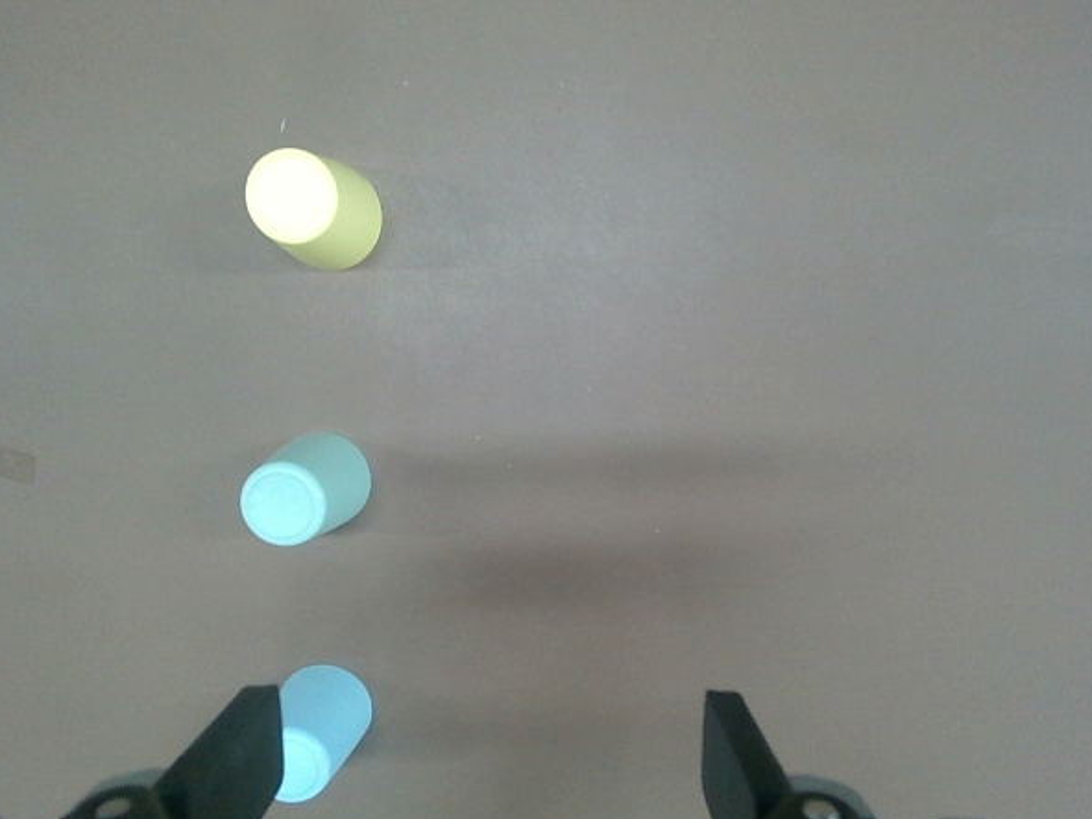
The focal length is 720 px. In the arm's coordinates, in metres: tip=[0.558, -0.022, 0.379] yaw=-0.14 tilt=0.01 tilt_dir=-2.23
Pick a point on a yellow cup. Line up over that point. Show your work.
Yellow cup: at (311, 204)
Going straight down, the gripper lands at: (531, 462)
Error right in the image: about -0.129 m
Error up in the image: about 0.174 m
Image right, in the arm's axes = (cos(yaw), sin(yaw)) = (cos(-0.14), sin(-0.14)) = (0.990, -0.140)
Image up, in the arm's axes = (-sin(yaw), cos(yaw)) = (0.140, 0.990)
Move = error right * image right + error up * image up = -0.129 * (0.990, -0.140) + 0.174 * (0.140, 0.990) = (-0.103, 0.190) m
Goal = tip + move = (0.558, -0.022) + (-0.103, 0.190) = (0.455, 0.168) m
Length of the move = sqrt((-0.103)^2 + 0.190^2) = 0.216 m
Lined up before the move (within 0.02 m)? 0.216 >= 0.02, so no
